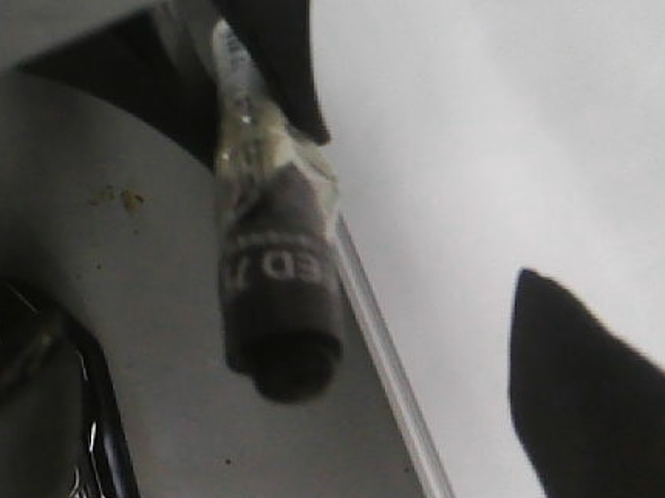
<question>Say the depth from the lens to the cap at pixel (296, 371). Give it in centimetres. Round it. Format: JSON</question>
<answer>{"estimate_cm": 12}</answer>
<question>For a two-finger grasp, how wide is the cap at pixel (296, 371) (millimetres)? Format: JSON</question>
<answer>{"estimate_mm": 13}</answer>
